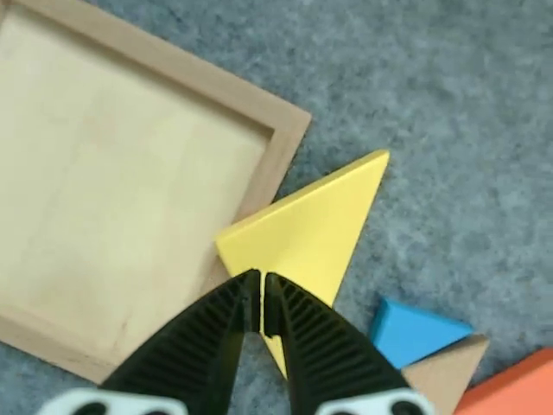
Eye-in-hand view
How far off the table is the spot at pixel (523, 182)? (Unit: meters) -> 0.000 m
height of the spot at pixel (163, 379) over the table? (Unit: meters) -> 0.068 m
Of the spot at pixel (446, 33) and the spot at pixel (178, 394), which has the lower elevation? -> the spot at pixel (446, 33)
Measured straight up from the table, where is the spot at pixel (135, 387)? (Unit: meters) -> 0.071 m
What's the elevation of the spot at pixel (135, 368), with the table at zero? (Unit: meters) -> 0.066 m
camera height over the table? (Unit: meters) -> 0.144 m
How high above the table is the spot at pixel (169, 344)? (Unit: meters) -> 0.058 m
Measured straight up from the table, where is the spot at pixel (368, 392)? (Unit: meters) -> 0.071 m
